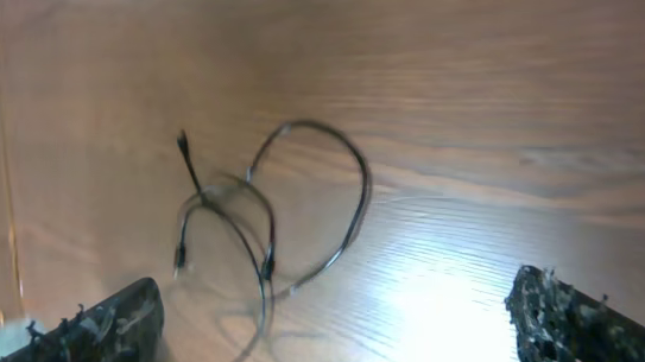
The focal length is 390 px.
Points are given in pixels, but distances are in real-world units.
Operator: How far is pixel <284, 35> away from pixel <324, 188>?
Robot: Around 17 centimetres, point to point.
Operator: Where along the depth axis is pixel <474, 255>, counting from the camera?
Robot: 34 centimetres or so.
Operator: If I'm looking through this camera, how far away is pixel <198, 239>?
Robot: Pixel <198, 239> sits about 54 centimetres away.
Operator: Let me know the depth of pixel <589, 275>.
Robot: About 29 centimetres from the camera.
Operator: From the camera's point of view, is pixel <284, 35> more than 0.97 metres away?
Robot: No.
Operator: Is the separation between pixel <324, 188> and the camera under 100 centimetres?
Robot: Yes.
